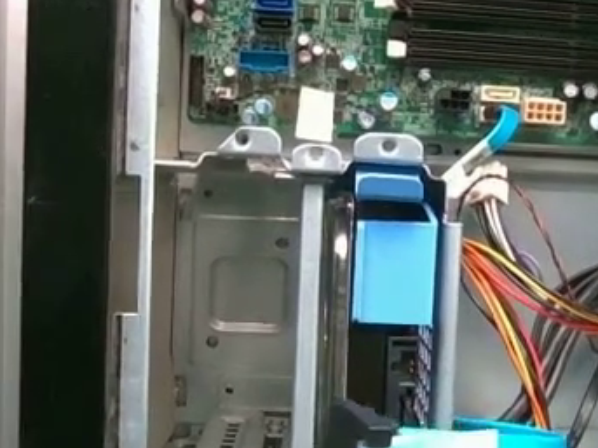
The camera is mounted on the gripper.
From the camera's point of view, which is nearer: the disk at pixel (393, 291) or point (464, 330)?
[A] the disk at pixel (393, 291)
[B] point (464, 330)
A
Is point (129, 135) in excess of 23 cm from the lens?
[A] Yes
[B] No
B
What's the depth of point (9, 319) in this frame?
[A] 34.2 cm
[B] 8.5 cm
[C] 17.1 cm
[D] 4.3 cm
A
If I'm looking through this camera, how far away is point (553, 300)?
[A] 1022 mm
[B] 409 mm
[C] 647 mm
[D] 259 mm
D
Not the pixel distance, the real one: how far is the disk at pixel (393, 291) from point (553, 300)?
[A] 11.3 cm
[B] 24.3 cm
A
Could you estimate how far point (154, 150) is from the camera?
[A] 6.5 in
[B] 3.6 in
A
